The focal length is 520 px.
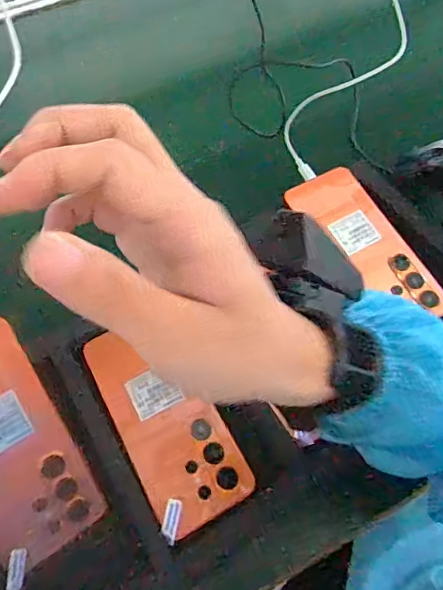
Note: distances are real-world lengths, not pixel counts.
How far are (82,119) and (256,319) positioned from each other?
100 millimetres

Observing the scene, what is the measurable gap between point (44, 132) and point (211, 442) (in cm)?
30.2

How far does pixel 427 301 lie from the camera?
0.481 meters

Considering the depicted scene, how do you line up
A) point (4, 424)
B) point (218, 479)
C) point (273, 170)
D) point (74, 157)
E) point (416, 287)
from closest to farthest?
point (74, 157) < point (4, 424) < point (218, 479) < point (416, 287) < point (273, 170)

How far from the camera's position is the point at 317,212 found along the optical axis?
519 millimetres

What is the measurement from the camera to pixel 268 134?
21.15 inches

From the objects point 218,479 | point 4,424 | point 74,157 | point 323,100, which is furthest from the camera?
point 323,100

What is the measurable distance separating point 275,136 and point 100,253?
0.411 metres

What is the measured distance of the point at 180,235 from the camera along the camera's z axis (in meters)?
0.177

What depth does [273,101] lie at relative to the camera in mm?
538

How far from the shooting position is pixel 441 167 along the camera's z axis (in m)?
0.508

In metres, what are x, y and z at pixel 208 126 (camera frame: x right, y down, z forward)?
(-0.015, -0.197, 0.578)

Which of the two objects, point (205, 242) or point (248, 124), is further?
point (248, 124)

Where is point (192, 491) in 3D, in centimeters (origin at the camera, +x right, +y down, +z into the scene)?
(-2.3, 14.4, 40.8)

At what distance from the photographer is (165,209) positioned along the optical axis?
174 millimetres

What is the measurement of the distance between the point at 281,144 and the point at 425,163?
0.472 ft

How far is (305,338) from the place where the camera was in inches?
9.15

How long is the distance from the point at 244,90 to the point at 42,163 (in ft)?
1.445

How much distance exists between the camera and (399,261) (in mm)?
500

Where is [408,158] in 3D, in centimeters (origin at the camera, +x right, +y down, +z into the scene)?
(19.4, -14.4, 53.8)

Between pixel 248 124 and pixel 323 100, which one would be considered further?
pixel 323 100

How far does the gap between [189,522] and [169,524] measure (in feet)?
0.048
